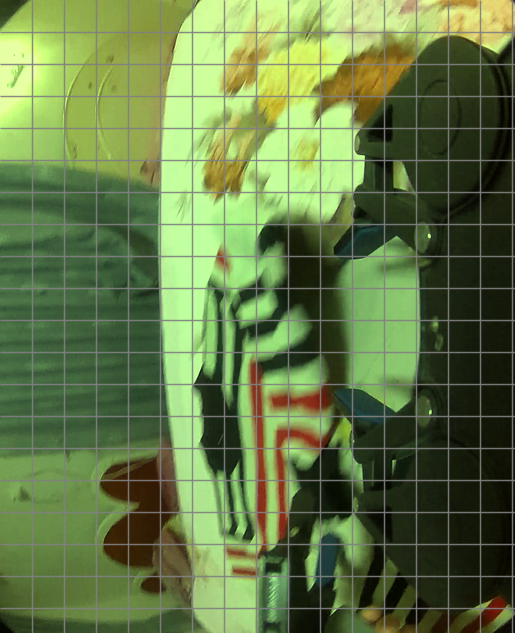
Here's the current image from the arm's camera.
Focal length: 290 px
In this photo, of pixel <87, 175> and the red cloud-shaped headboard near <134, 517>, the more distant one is the red cloud-shaped headboard near <134, 517>.
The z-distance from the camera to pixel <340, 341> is 227 millimetres.
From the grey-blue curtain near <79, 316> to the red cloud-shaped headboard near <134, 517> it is 1317 millimetres.
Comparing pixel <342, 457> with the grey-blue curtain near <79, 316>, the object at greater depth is the grey-blue curtain near <79, 316>.
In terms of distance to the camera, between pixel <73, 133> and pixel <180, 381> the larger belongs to pixel <73, 133>.
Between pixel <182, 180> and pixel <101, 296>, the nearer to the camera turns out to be pixel <182, 180>.
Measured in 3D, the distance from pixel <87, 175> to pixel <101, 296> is 623 millimetres.
